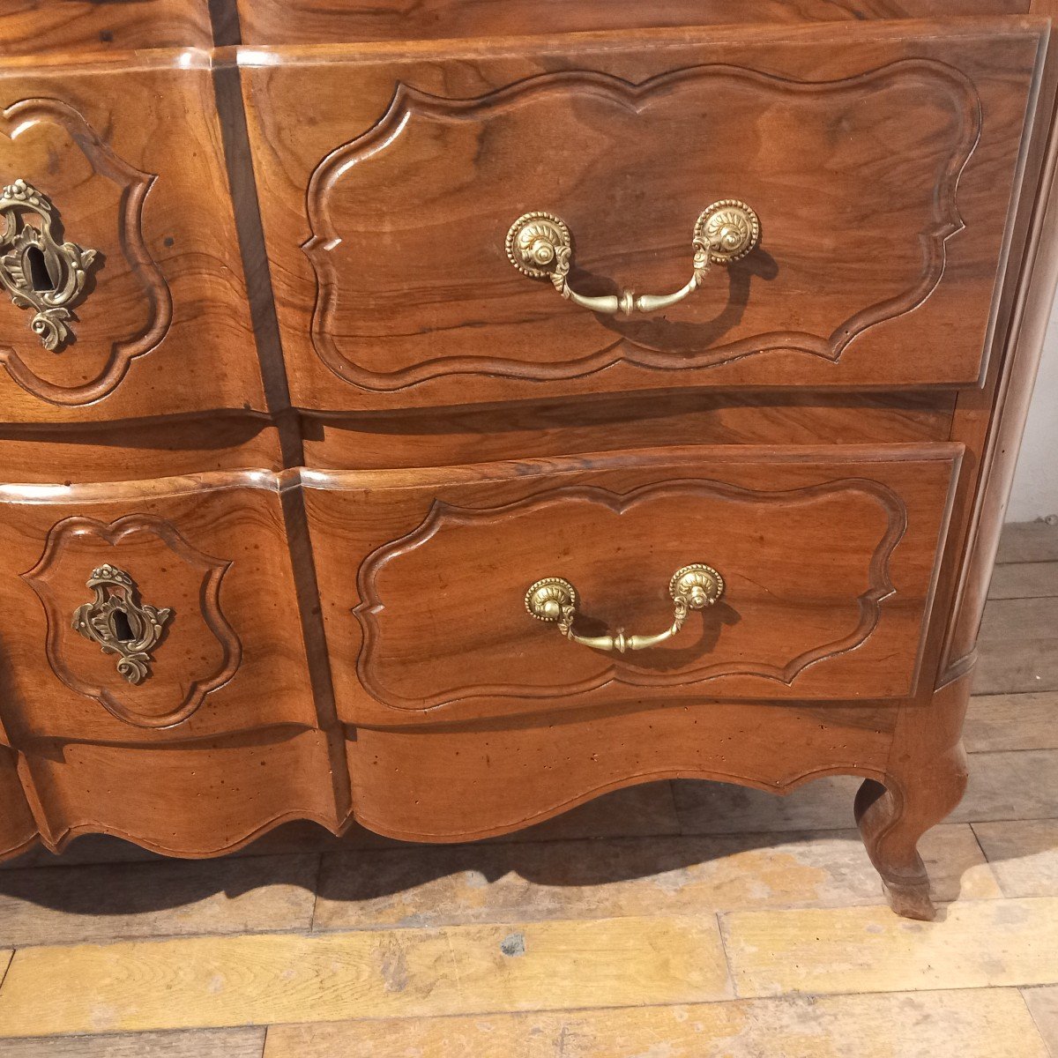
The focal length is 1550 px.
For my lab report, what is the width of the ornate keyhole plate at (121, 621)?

0.062 m.

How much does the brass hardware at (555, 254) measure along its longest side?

0.157 m.

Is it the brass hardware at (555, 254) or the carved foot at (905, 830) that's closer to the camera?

The brass hardware.

